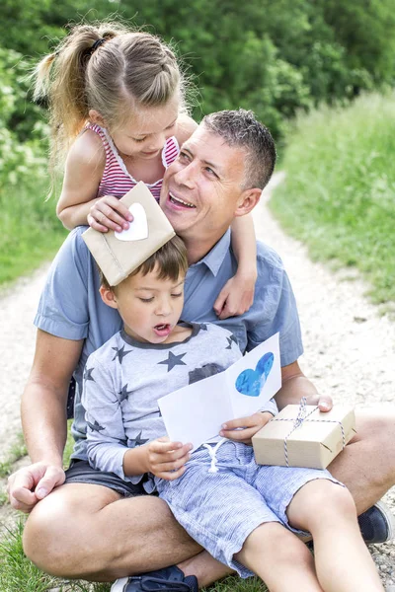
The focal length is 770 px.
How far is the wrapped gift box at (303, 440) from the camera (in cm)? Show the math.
Opposite edges: (254, 435), (352, 438)
Physical span ≈ 29.5 cm
Span in pixels = √((352 - 254)² + (438 - 435)²) = 98 px
Depth = focal length · physical span / span in pixels = 770 · 29.5 / 98 = 231.8 cm
